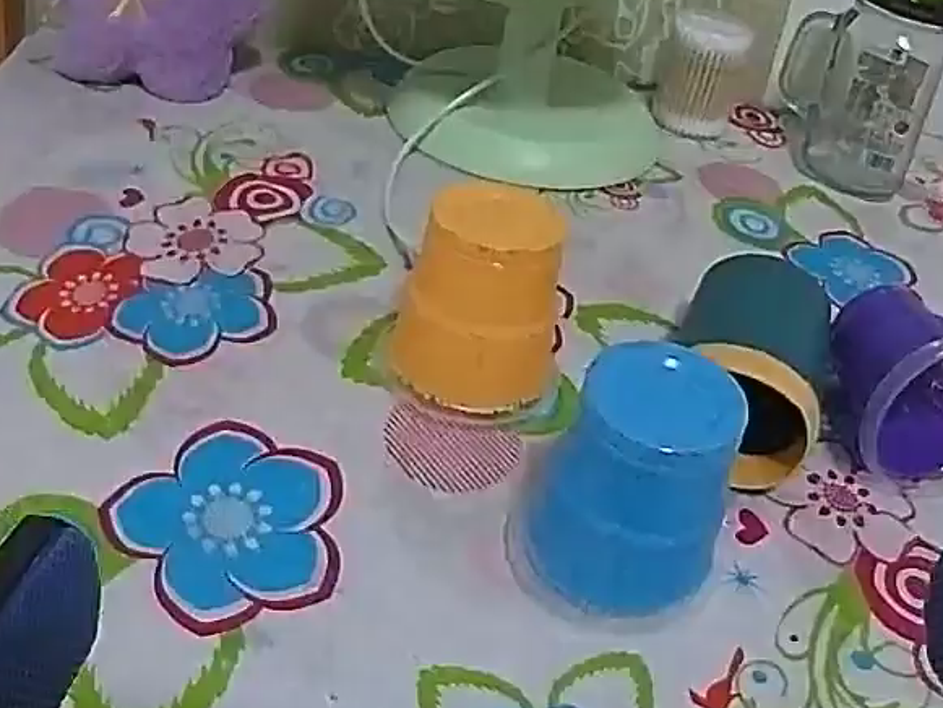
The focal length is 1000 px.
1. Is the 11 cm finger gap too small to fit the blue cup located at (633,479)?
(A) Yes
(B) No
B
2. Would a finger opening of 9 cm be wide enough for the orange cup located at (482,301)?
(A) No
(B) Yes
B
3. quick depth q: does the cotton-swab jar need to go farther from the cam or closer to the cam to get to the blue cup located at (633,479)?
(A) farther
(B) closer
B
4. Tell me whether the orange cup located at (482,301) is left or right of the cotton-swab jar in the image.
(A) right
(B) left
B
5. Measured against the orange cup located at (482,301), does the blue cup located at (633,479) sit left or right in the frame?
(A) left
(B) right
B
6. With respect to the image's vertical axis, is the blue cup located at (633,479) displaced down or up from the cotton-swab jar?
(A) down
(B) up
A
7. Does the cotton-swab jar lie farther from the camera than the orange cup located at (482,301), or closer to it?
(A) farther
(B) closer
A
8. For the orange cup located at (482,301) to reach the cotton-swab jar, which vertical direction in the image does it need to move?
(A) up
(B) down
A
